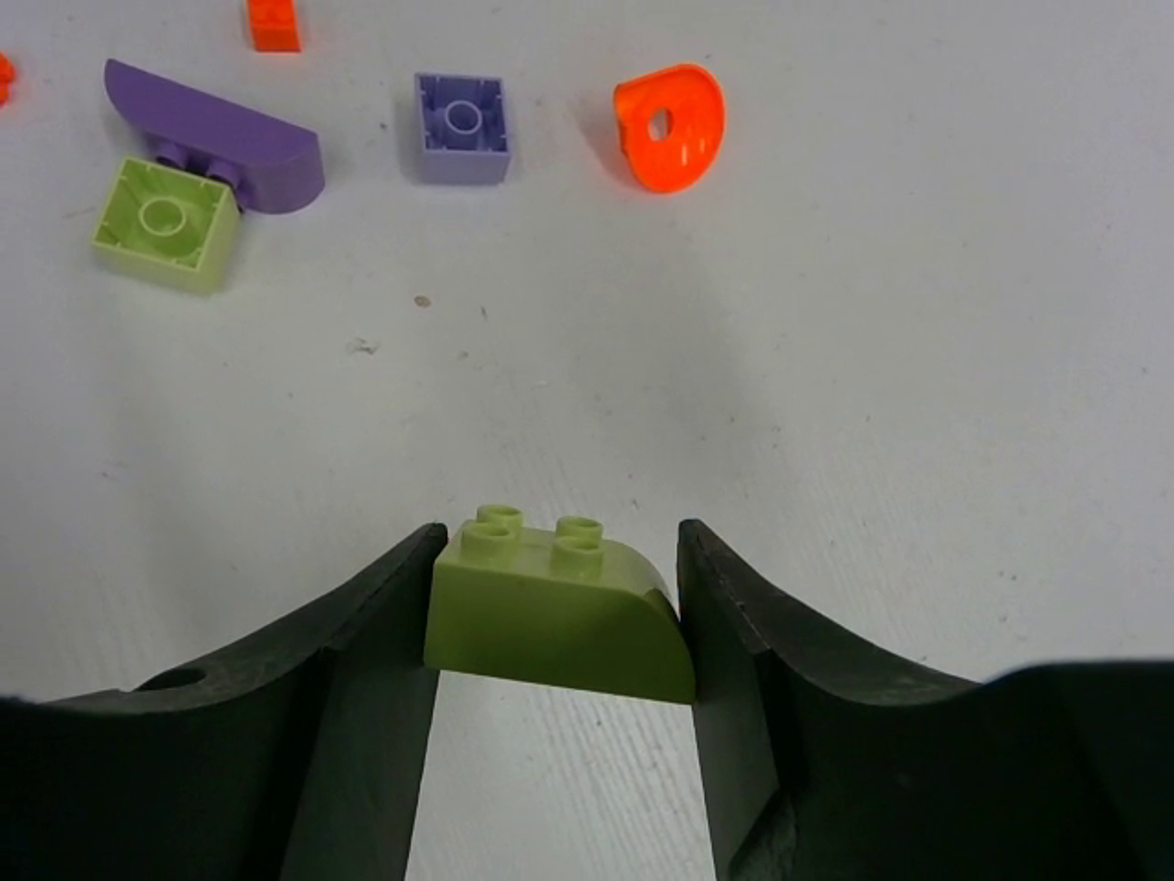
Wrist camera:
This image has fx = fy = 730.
[INFO] gripper opening for the lime curved brick at (553, 623) (centimeters): 4.1
[INFO] sensor-to-lime curved brick at (553, 623) distance (centimeters): 12.4
